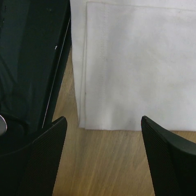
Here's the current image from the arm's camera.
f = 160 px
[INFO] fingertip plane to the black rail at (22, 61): 64 mm
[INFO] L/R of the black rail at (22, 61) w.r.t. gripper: Left
